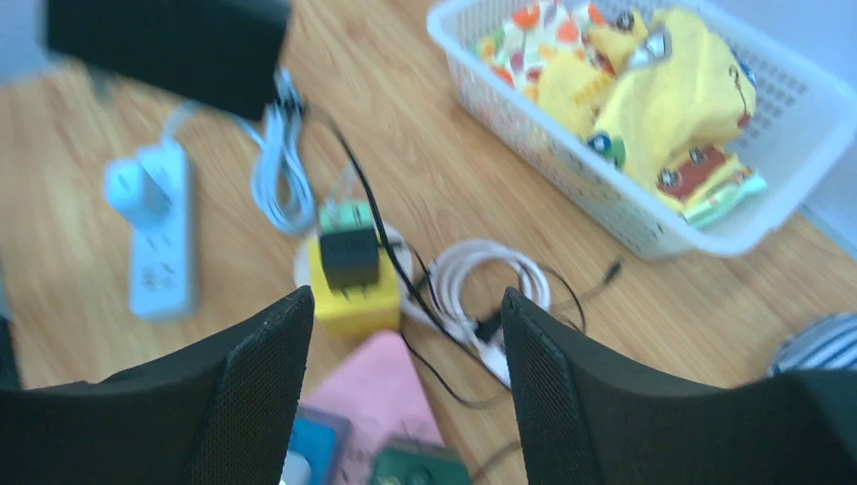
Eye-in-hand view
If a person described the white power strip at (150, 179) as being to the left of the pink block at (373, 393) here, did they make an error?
no
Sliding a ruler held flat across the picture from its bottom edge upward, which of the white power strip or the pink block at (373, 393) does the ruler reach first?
the pink block
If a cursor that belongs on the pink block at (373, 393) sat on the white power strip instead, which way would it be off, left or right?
left
